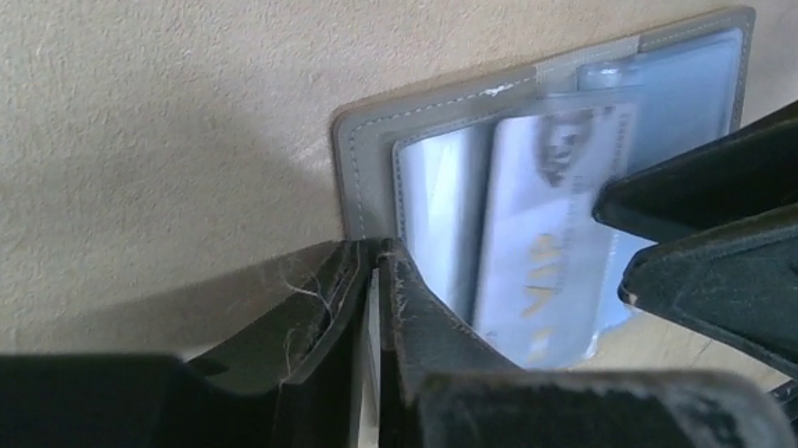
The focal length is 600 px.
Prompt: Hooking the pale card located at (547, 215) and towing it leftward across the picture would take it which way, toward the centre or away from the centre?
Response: Toward the centre

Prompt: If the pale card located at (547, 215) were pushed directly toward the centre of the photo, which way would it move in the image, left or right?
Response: Left

